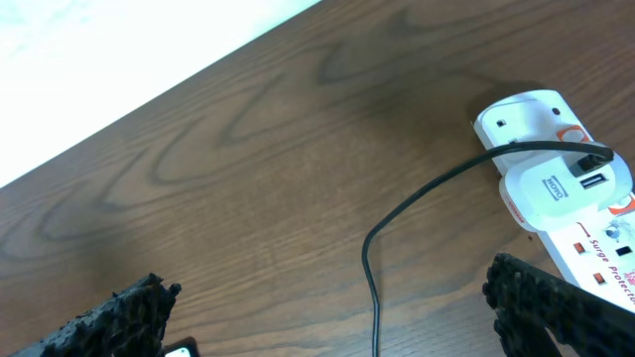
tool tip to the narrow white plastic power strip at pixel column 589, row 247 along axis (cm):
11.5
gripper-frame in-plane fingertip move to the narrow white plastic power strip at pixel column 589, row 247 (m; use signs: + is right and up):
(0.195, -0.068)
